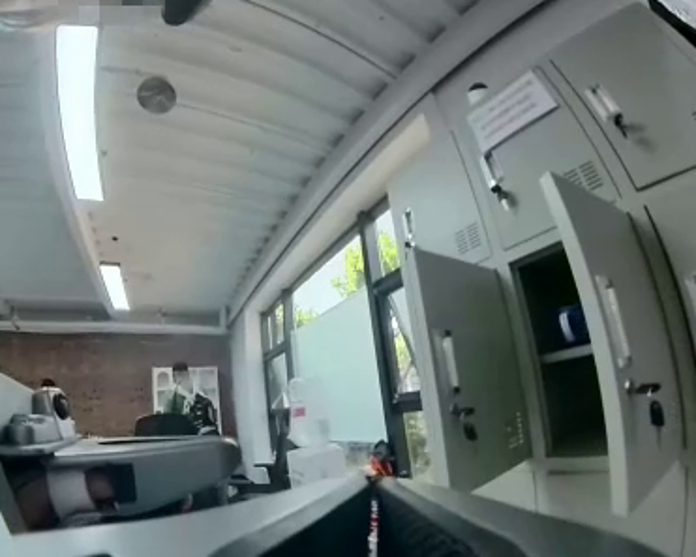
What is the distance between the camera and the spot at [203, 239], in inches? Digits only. 113.0
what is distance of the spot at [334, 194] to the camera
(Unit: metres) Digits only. 2.256
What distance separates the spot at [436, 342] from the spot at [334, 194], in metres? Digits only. 2.010
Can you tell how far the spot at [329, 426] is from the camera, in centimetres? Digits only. 160.6
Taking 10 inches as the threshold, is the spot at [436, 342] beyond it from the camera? yes
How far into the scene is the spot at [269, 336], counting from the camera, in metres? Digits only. 3.940
